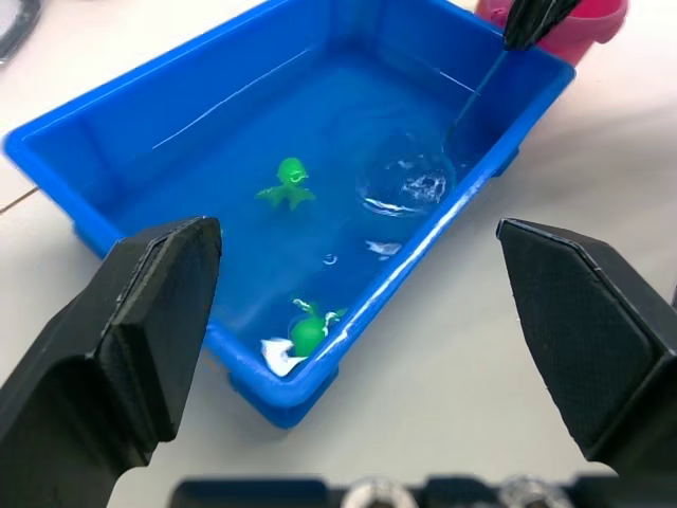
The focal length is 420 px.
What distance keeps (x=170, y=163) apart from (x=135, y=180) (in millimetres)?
25

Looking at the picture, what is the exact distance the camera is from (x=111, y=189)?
247 mm

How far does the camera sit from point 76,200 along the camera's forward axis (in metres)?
0.188

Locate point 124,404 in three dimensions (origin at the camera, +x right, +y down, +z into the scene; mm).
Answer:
(-30, 22, 59)

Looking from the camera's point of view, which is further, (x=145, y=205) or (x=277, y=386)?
(x=145, y=205)

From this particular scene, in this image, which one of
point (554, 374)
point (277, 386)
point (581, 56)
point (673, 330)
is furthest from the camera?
point (581, 56)

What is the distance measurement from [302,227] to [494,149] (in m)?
0.125

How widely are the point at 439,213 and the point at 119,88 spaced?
18.4 centimetres

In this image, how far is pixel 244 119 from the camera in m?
0.296

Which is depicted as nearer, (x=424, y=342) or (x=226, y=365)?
(x=226, y=365)

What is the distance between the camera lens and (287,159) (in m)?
0.294

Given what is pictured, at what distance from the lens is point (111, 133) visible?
0.233 m

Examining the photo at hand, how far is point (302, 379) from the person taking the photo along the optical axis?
156 mm

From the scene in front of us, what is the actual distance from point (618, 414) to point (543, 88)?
29.0 cm

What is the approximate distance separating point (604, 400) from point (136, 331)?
0.072 metres

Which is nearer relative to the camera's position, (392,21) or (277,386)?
(277,386)

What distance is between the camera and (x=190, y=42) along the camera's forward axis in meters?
0.249

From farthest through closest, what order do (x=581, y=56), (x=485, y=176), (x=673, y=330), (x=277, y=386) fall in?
(x=581, y=56), (x=485, y=176), (x=277, y=386), (x=673, y=330)

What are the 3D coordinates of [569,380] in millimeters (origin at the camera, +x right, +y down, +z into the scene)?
(42, 23, 74)

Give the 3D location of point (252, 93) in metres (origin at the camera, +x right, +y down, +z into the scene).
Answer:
(-0.060, -0.111, 0.293)

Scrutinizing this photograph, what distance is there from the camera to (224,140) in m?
0.291

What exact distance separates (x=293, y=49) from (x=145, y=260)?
0.283 m

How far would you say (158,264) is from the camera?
6.6 centimetres
